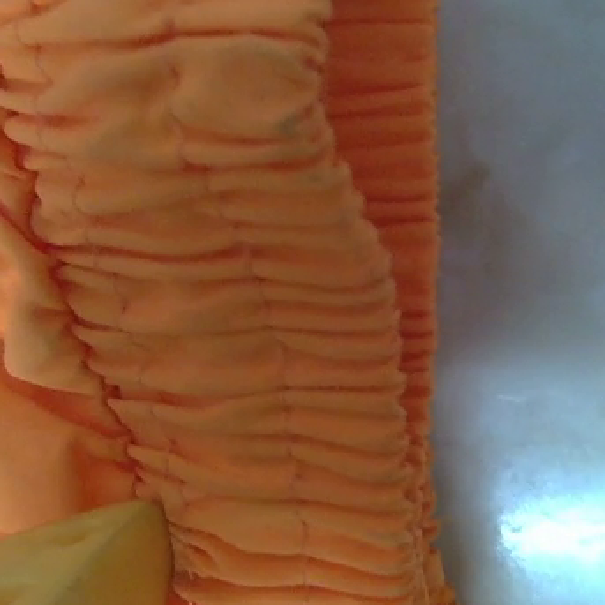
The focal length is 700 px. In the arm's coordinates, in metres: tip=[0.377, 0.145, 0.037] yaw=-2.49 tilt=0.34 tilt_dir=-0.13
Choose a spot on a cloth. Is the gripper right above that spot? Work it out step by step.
Cloth: at (134, 194)
Where the gripper would land: (400, 534)
Error right in the picture ≈ -0.025 m
Error up in the picture ≈ 0.047 m
Picture right, in the arm's axes = (cos(yaw), sin(yaw)) = (cos(-2.49), sin(-2.49)) = (-0.795, -0.606)
Picture up, in the arm's axes = (-sin(yaw), cos(yaw)) = (0.606, -0.795)
Move = error right * picture right + error up * picture up = -0.025 * (-0.795, -0.606) + 0.047 * (0.606, -0.795) = (0.048, -0.022) m
Goal = tip + move = (0.377, 0.145) + (0.048, -0.022) = (0.425, 0.123) m
Length of the move = sqrt(0.048^2 + (-0.022)^2) = 0.053 m
Lined up (within 0.02 m)? 0.053 >= 0.02, so no
